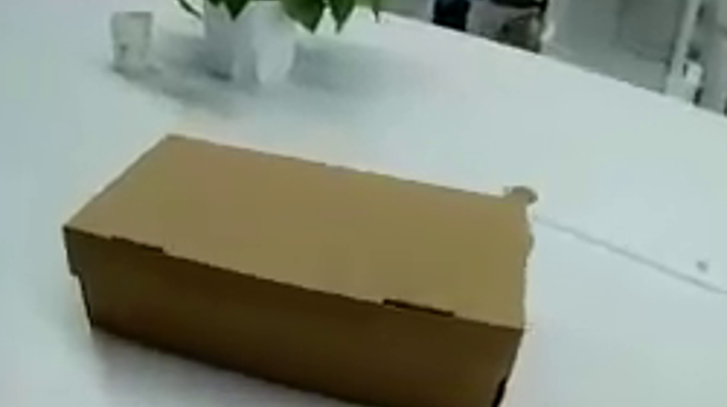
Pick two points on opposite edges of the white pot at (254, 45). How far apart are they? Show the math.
Physical size: about 13.0 cm
Edge pixels: (207, 42), (295, 42)
Apparent size = 295 - 207 = 88 px
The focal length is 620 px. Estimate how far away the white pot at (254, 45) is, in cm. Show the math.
Distance = focal length * physical size / apparent size = 620 * 13.0 / 88 = 91.6 cm
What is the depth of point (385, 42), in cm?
115.7
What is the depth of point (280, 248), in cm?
37.1
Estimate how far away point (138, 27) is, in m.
0.88
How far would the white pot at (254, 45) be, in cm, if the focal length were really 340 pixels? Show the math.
Distance = focal length * physical size / apparent size = 340 * 13.0 / 88 = 50.2 cm
